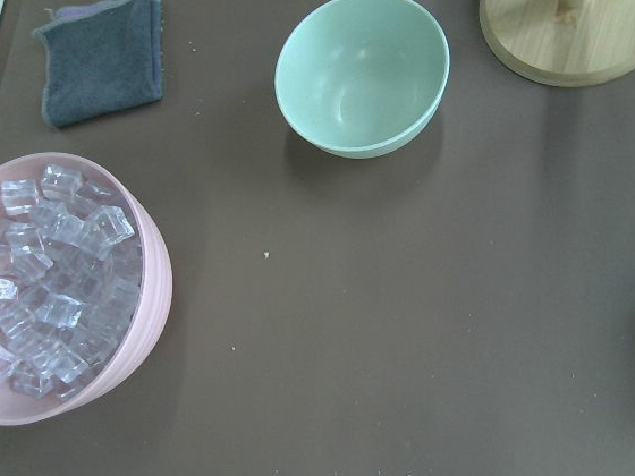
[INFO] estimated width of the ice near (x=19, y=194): 3 centimetres
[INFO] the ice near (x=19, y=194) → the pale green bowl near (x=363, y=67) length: 30 centimetres
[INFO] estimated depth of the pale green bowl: 44 centimetres
